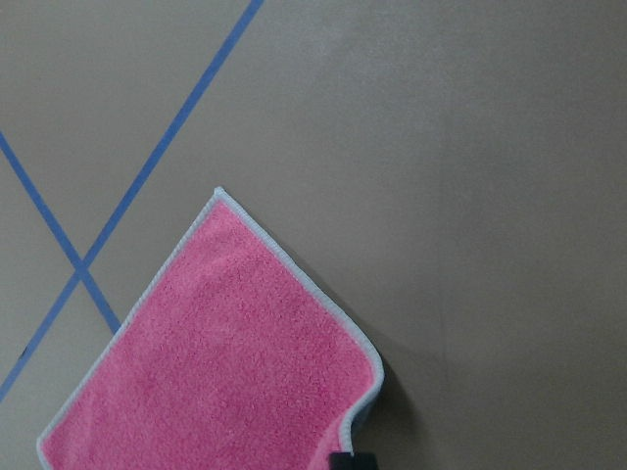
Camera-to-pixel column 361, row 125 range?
About 25.6 centimetres from the camera.
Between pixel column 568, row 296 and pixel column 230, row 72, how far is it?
24.5 centimetres
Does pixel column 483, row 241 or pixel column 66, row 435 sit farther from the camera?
Pixel column 66, row 435 is more distant.
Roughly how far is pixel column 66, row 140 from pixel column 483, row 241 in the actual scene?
approx 35.4 centimetres
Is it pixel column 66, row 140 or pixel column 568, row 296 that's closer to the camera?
The nearer one is pixel column 568, row 296.
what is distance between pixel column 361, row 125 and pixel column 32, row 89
Straight line: 35.0 centimetres.
